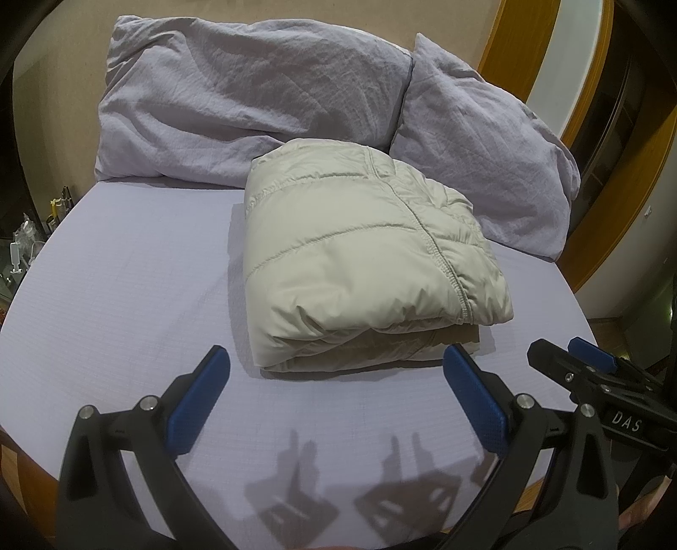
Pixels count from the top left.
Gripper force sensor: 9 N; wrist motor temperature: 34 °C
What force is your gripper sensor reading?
My gripper force sensor is reading 9 N.
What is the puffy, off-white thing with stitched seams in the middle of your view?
A folded padded jacket
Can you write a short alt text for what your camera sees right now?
A folded, pale puffy jacket lies on a bed in front of two pillows, with gripper fingers in the foreground.
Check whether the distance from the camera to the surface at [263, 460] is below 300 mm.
yes
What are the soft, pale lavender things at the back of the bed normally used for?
They are pillows, normally used to support the head while resting or sleeping.
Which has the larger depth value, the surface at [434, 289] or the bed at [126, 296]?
bed at [126, 296]
